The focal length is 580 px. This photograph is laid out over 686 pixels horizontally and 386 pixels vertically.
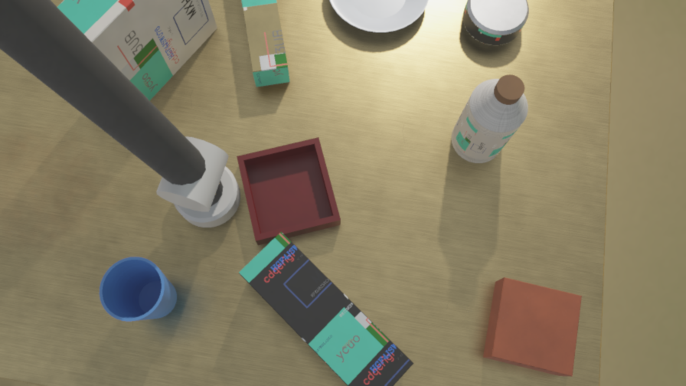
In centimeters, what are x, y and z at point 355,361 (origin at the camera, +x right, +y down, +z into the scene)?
(1.3, 17.8, 61.1)

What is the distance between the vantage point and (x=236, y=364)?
0.676 meters

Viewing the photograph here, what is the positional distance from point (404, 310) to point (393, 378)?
10.8 cm

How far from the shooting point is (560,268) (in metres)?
0.718

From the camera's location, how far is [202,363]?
26.58 inches

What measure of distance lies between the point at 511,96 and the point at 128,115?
0.386 metres

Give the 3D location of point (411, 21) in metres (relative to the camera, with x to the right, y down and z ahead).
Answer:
(0.094, -0.234, 0.791)

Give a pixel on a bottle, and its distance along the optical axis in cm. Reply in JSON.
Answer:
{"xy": [490, 119], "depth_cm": 64.9}

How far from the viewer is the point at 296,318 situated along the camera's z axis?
62.2cm

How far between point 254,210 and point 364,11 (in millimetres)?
328

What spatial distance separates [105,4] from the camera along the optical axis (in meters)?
0.618

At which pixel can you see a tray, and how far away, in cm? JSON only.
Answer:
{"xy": [288, 191], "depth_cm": 73.5}

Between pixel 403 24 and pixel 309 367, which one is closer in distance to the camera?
pixel 309 367

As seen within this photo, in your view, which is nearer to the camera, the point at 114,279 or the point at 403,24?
the point at 114,279

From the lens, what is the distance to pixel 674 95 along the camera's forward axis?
5.989 ft

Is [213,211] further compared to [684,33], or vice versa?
[684,33]

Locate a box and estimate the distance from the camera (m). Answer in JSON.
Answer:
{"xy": [533, 327], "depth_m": 0.657}

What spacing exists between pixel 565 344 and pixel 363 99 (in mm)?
392

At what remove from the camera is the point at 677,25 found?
189.9 cm

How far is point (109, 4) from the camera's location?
2.026 feet
